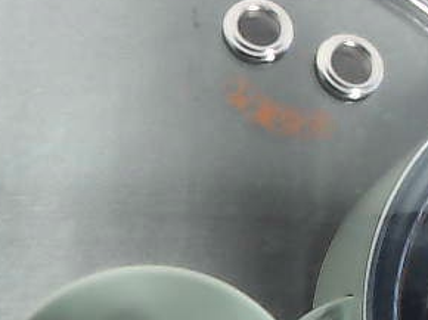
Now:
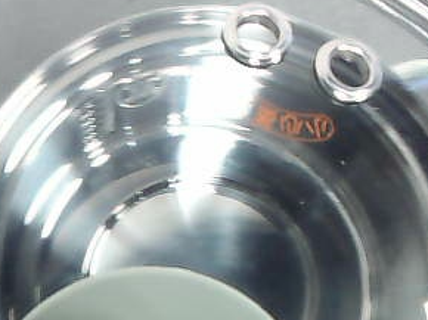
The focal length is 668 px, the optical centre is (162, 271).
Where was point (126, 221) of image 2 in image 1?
out of view
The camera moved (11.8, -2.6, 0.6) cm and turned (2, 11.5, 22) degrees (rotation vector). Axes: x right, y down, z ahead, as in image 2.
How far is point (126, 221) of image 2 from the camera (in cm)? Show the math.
Same point in image 1: out of view, so can't triangulate
Estimated depth ≈ 40.6 cm
